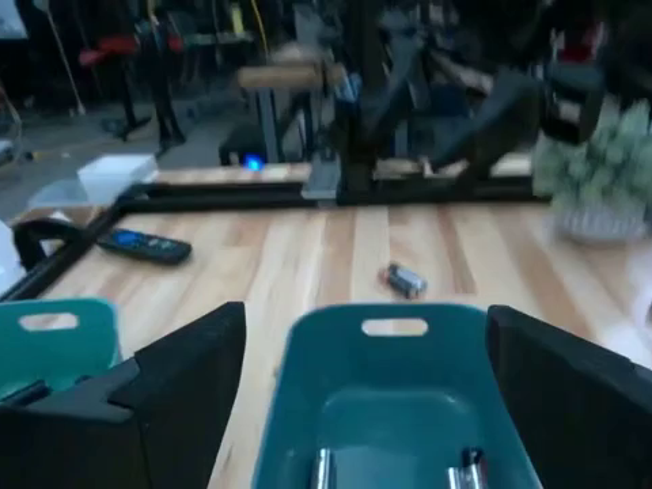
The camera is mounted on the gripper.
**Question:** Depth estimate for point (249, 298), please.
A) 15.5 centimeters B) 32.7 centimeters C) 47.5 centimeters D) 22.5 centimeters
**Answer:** C) 47.5 centimeters

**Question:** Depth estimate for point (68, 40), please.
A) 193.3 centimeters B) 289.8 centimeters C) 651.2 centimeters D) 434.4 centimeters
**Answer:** D) 434.4 centimeters

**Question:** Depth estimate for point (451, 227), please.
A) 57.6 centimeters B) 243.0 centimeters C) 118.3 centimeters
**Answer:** A) 57.6 centimeters

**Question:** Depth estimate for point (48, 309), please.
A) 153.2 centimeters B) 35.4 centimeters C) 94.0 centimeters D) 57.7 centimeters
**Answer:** B) 35.4 centimeters

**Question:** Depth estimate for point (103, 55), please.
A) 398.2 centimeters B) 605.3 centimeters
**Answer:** A) 398.2 centimeters

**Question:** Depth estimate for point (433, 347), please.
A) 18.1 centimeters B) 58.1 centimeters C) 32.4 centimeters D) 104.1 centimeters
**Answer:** C) 32.4 centimeters

